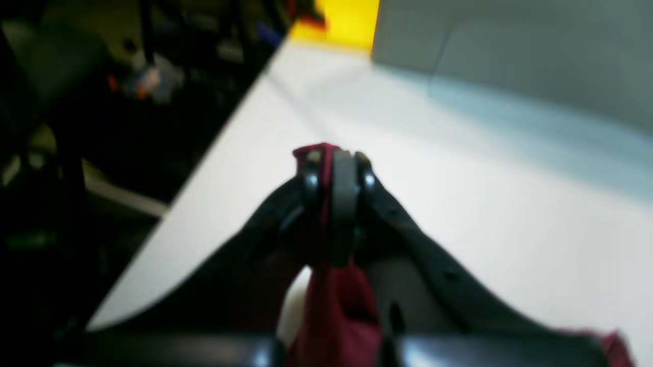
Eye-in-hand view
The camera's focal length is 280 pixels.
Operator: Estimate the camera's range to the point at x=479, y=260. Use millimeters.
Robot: 311 millimeters
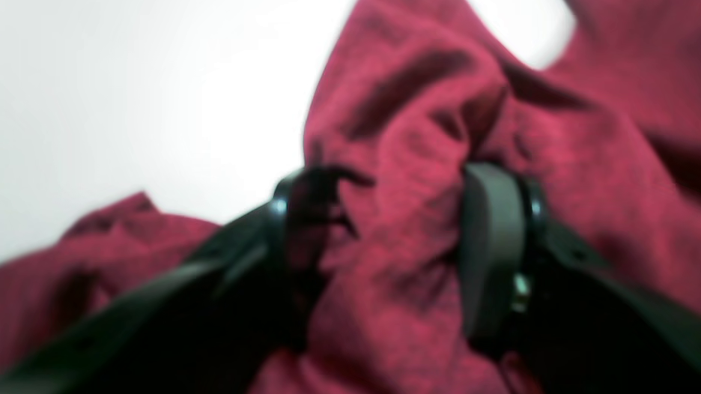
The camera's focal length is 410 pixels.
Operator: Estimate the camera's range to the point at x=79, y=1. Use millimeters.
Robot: 204 millimeters
